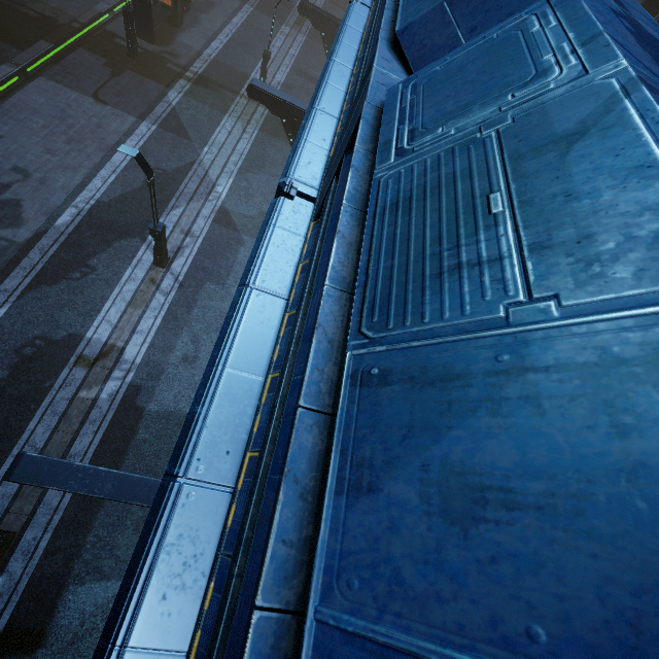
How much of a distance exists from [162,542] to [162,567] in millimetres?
120

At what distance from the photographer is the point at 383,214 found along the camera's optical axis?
1.37 meters

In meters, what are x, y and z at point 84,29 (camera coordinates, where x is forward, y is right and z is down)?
(22.00, -16.33, -20.04)

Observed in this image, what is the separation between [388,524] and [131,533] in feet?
44.9

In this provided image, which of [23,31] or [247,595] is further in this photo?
[23,31]

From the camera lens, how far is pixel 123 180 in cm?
1683

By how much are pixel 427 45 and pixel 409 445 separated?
2.85m

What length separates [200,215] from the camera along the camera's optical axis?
17.6 m

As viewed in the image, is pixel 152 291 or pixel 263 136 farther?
pixel 263 136

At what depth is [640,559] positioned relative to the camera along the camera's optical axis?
0.52m

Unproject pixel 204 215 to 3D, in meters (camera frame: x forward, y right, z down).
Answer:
(17.66, -6.70, -6.10)

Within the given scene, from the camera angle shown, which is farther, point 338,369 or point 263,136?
point 263,136

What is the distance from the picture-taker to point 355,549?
0.75 m

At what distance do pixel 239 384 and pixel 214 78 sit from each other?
28.6 m

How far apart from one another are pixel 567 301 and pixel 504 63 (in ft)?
4.39

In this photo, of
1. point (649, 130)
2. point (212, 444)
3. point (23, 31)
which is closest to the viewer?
point (649, 130)

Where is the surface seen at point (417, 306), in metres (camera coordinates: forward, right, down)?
(1.02, 0.27, -0.07)

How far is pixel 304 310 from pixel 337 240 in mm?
564

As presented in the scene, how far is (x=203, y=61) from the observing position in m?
23.6

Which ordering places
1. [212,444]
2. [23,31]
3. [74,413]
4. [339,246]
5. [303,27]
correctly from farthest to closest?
[303,27], [23,31], [74,413], [212,444], [339,246]

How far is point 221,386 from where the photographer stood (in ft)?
7.55

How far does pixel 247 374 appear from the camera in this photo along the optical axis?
94.7 inches

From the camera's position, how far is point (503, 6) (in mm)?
2111
